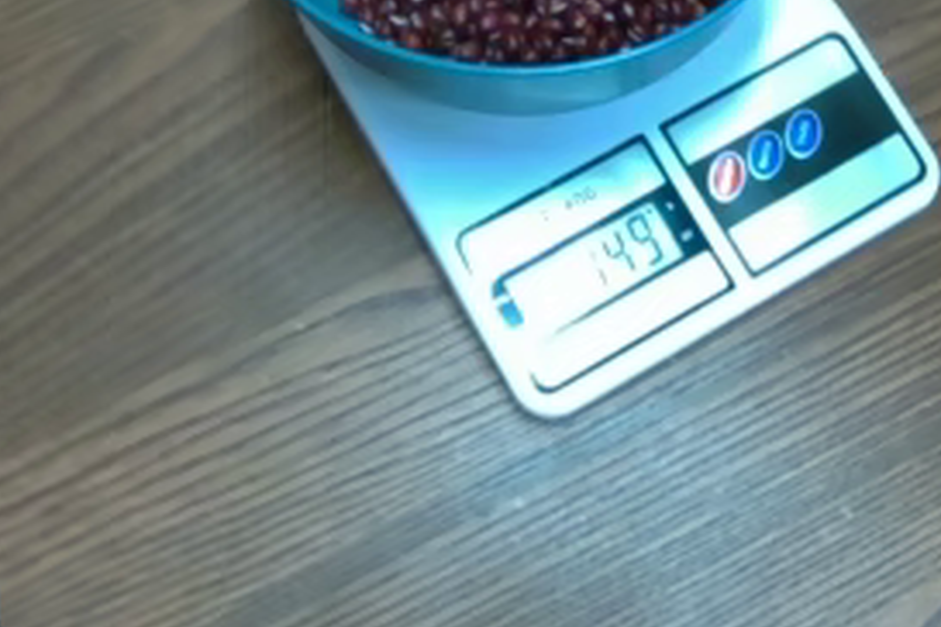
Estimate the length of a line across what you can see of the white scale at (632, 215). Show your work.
True span: about 15.2 cm
Edge pixels: (423, 231), (831, 0)
Apparent span = sqrt((831 - 423)^2 + (231 - 0)^2) = 469 px
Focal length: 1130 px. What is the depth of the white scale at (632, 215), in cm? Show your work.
Depth = focal length * true span / apparent span = 1130 * 15.2 / 469 = 36.6 cm
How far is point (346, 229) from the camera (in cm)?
36.3
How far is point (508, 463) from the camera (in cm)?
34.0
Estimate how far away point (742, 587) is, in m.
0.329
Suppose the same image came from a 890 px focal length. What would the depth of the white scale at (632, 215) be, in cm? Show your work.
Depth = focal length * true span / apparent span = 890 * 15.2 / 469 = 28.8 cm
